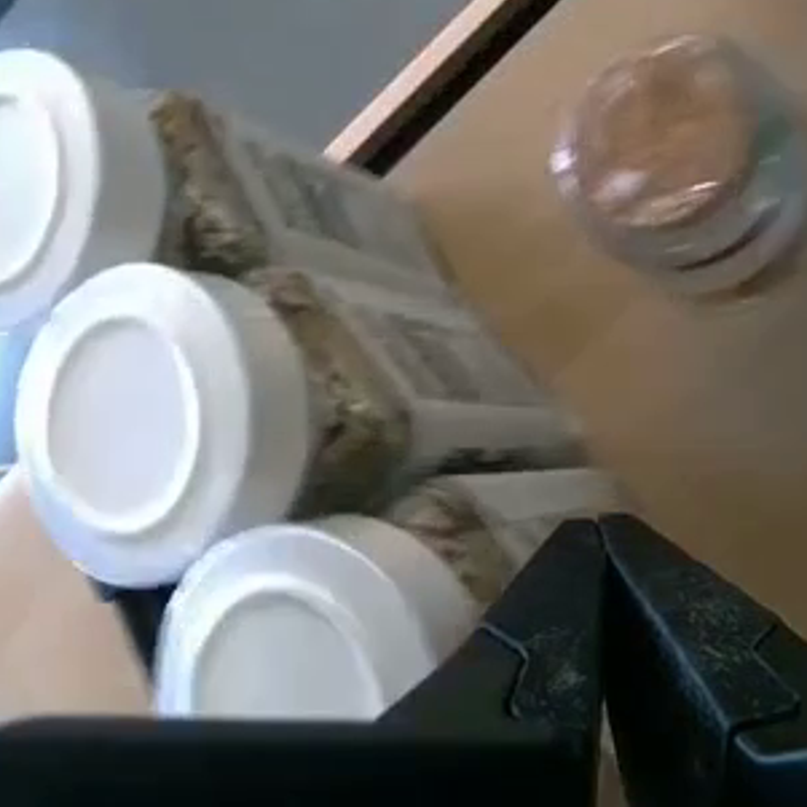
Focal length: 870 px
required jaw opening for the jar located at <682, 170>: 1.8 in.
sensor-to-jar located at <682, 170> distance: 5.3 in.
